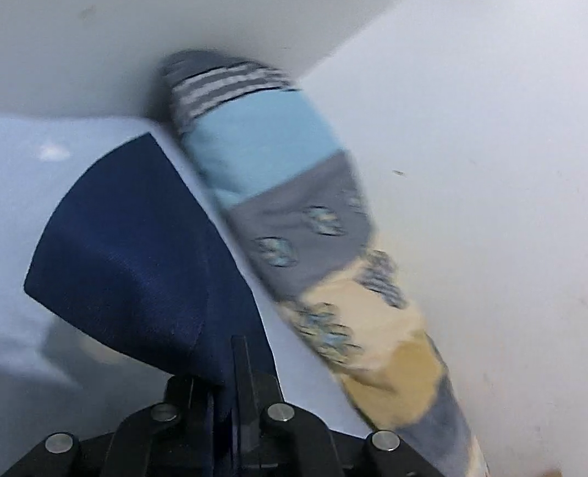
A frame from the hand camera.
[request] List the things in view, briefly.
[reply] Navy fabric, black gripper, patchwork cushion, light blue surface, pale wall.
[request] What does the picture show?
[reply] A gripper holds up a piece of dark navy fabric over a light blue surface, with a long patchwork-patterned cushion and a pale wall behind it.
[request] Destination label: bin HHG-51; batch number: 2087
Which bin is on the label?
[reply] The label gives bin HHG-51.
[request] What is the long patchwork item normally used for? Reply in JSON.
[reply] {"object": "long patchwork cushion", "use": "padding or support along the edge of a bed"}
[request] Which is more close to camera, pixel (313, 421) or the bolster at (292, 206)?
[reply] pixel (313, 421)
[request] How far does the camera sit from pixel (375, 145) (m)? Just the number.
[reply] 0.849
